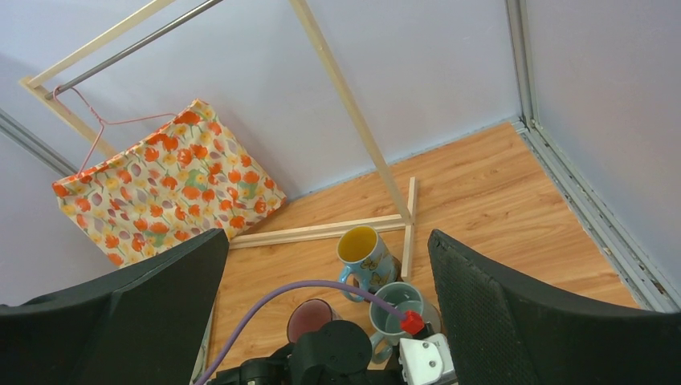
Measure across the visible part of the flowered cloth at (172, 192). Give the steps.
Real size ≈ 41.3 cm
Opposite edges: (92, 240), (245, 150)
Apparent size = √((245 - 92)² + (240 - 150)²) = 178 px
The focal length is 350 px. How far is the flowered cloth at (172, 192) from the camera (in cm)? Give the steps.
Depth = focal length × real size / apparent size = 350 × 41.3 / 178 = 81.2 cm
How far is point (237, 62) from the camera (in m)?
0.790
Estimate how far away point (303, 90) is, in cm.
83.2
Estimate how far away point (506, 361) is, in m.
0.079
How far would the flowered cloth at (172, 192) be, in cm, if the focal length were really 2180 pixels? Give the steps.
Depth = focal length × real size / apparent size = 2180 × 41.3 / 178 = 505.8 cm
